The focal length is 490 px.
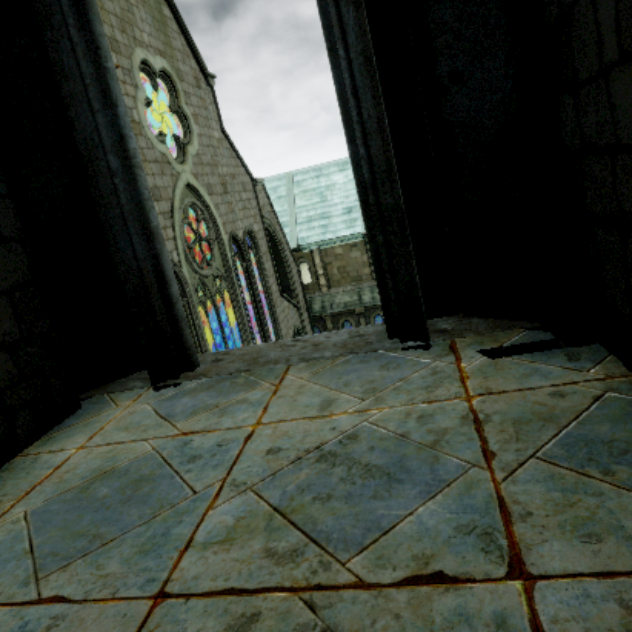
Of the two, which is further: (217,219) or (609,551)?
(217,219)

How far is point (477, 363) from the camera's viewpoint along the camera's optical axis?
9.94 feet

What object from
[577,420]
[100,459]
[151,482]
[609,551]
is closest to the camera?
[609,551]

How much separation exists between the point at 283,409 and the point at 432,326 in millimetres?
1357

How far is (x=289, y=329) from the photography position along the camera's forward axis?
28340 millimetres

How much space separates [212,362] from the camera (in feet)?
13.5

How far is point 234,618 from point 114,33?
17.5 meters

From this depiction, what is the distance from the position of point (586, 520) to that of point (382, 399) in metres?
1.31

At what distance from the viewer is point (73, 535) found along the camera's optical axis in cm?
225

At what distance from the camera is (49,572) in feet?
6.70

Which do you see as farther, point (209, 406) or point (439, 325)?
point (439, 325)

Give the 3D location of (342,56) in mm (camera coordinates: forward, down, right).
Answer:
(3027, -1662, 166)

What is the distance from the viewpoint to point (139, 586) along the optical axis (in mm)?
1848

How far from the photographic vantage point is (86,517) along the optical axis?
2.37 metres

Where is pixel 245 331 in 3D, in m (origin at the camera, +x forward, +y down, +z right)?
(21.55, 0.61, -3.10)

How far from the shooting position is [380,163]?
316cm

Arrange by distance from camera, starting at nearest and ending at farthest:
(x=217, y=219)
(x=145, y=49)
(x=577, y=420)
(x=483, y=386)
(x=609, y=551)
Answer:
(x=609, y=551)
(x=577, y=420)
(x=483, y=386)
(x=145, y=49)
(x=217, y=219)

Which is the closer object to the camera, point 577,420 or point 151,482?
point 577,420

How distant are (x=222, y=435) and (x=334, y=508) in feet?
3.47

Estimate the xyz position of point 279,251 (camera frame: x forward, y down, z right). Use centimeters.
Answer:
(2924, -395, -223)

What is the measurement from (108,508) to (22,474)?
970mm

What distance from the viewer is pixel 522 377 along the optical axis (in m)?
2.73

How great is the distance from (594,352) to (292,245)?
118 feet
